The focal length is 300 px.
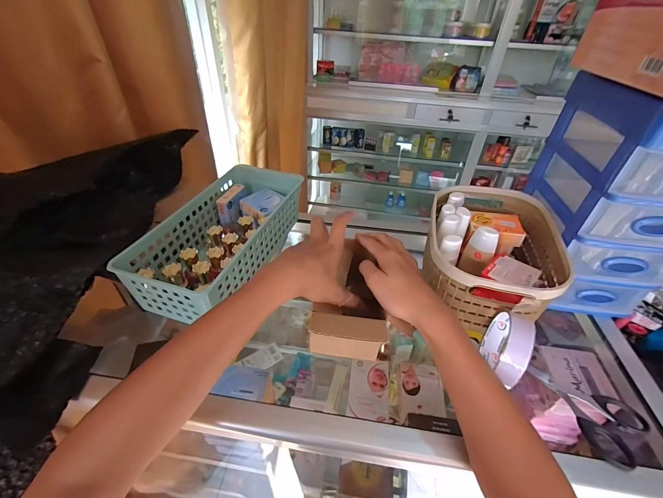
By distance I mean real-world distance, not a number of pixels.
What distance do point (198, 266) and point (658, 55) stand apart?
20.57 inches

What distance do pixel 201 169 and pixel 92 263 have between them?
0.474 m

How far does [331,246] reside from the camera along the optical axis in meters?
0.344

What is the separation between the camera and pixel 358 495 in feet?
1.401

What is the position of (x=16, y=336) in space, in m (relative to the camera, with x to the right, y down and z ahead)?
(-0.340, 0.094, 0.328)

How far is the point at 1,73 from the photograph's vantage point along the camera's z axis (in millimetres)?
439

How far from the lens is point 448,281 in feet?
1.206

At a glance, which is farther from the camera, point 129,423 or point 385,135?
point 385,135

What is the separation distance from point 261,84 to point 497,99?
1.181 meters

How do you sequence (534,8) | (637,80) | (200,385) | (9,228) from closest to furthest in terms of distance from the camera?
(200,385), (637,80), (9,228), (534,8)

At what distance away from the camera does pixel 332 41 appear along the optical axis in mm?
1684

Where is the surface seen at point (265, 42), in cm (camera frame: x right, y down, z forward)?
(-22.3, -69.2, 102.1)

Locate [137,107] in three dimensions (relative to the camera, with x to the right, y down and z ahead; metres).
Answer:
(-0.383, -0.278, 0.600)

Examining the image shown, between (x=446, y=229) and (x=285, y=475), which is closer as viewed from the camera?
(x=446, y=229)

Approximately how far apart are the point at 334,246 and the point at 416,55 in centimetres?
257.6

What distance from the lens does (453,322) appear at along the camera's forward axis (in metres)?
0.300

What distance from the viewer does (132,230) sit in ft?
1.471

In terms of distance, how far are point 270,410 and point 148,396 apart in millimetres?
251

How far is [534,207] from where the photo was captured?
0.440 m

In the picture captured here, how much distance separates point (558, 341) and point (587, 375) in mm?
235

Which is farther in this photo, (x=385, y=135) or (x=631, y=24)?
(x=385, y=135)

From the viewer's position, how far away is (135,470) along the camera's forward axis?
22.9cm

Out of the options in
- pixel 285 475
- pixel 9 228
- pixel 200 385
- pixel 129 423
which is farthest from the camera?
pixel 285 475
